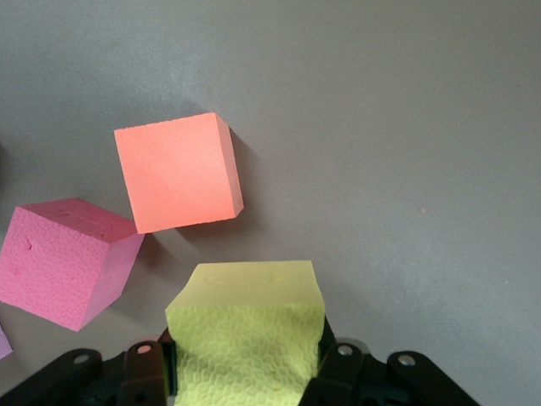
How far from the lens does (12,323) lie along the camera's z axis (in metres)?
0.261

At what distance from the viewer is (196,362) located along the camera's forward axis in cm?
12.3

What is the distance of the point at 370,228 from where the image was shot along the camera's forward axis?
25.2 centimetres

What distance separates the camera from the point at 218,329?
0.122 meters

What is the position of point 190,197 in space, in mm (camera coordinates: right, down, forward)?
(-46, -3, 193)

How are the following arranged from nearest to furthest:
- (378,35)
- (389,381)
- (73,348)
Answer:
(389,381), (378,35), (73,348)

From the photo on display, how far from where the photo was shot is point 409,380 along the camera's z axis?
96 mm

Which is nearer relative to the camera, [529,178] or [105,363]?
[105,363]

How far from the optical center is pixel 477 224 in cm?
25.1

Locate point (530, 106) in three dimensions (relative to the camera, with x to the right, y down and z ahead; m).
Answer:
(0.194, -0.072, 0.244)

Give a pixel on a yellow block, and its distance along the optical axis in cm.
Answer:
(246, 335), 12.1 cm

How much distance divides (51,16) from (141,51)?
0.069 meters

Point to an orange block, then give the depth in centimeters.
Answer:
(179, 172), 19.1 centimeters

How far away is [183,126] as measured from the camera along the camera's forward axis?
18.9cm

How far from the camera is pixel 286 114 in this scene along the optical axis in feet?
0.808

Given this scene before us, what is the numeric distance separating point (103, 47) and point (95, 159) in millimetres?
83

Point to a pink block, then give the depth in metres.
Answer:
(67,259), 0.196 metres

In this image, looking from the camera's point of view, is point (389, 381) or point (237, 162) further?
point (237, 162)

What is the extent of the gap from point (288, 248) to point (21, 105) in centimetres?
22.8

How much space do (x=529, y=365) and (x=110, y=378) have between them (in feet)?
1.020
